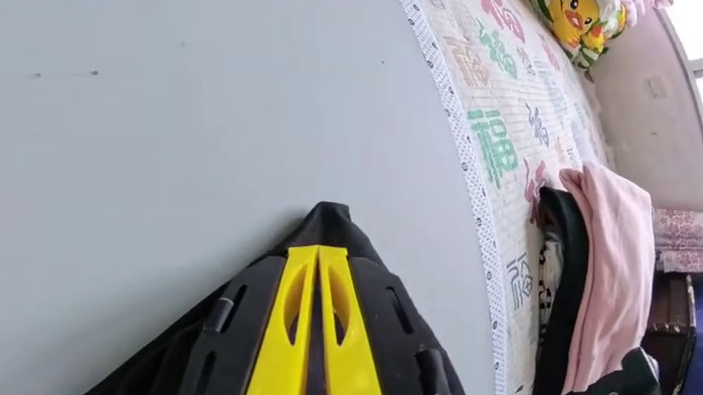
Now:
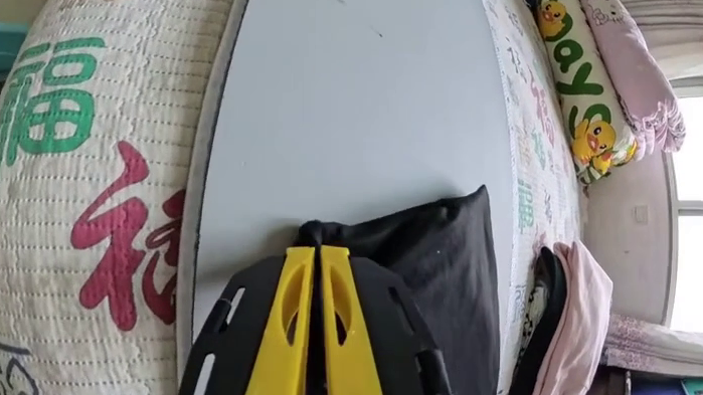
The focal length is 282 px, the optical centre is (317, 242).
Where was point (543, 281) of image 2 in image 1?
[553, 232]
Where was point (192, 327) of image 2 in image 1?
out of view
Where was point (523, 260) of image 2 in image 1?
[511, 223]
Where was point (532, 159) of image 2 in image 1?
[490, 72]
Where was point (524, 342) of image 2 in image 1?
[543, 317]
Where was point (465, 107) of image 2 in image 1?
[300, 65]
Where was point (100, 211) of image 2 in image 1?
out of view
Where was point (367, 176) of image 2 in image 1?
[111, 301]
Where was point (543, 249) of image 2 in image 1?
[543, 190]
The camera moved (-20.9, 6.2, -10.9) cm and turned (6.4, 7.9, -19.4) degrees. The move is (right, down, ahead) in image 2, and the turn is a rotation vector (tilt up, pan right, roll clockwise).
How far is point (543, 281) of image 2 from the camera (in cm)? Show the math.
Match in image 1: (553, 232)
Lens distortion: too large to triangulate
Depth ≈ 53.4 cm
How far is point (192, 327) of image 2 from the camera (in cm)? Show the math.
Match in image 1: out of view, so can't triangulate
Depth ≈ 16.9 cm
